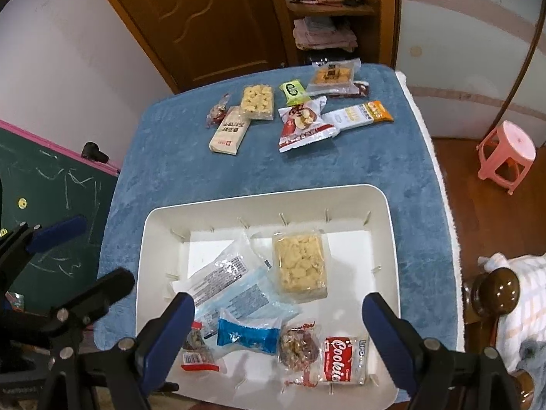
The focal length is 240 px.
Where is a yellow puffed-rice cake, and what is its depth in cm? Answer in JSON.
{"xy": [301, 269], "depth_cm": 28.5}
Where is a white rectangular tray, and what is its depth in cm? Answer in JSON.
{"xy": [387, 234], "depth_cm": 23.5}
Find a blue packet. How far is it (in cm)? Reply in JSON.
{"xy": [249, 336], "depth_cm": 26.5}
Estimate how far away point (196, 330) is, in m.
0.29
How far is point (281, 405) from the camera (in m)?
0.20
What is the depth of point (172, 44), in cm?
102.4
